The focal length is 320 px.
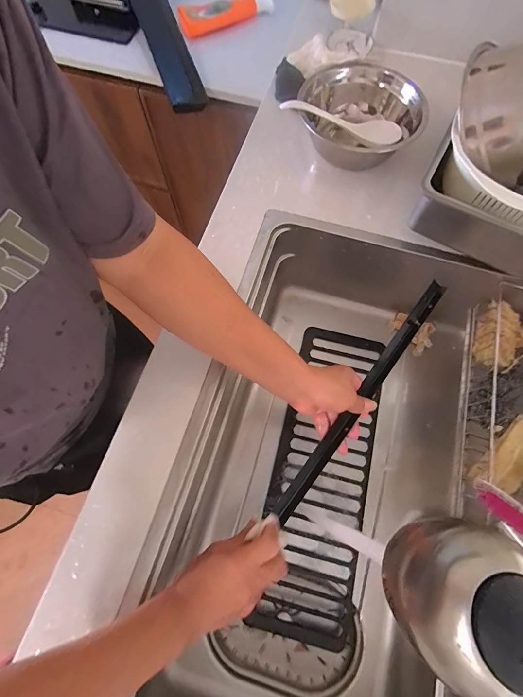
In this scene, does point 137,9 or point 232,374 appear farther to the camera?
point 137,9

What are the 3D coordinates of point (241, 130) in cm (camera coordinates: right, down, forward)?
(-5.5, -59.2, 85.8)

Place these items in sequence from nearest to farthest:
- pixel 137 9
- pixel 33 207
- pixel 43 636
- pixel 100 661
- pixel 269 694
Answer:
pixel 33 207 → pixel 100 661 → pixel 43 636 → pixel 269 694 → pixel 137 9

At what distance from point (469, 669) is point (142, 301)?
1.173 ft

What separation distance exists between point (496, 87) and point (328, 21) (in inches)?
18.78

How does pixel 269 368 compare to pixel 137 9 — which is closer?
pixel 269 368

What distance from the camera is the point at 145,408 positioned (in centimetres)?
40.6

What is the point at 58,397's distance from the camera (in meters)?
0.306

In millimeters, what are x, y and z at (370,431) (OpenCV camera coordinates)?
(206, 156, 596)

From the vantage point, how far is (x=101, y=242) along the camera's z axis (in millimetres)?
277

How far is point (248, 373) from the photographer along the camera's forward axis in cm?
38.6

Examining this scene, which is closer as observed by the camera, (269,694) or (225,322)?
(225,322)

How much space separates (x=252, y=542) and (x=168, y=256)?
34.3cm

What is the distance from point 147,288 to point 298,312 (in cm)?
38.2

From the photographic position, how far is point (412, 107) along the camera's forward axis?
1.741 ft

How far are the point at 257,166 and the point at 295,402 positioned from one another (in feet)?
1.387

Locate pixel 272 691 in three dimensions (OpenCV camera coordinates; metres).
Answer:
(0.017, 0.513, 0.472)

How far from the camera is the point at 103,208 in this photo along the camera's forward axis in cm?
25.7

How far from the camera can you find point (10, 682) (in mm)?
246

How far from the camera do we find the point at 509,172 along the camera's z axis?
44.7 cm

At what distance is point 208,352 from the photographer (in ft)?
1.247

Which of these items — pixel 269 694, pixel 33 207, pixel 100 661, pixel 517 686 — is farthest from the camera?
pixel 269 694

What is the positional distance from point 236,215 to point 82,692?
578 millimetres
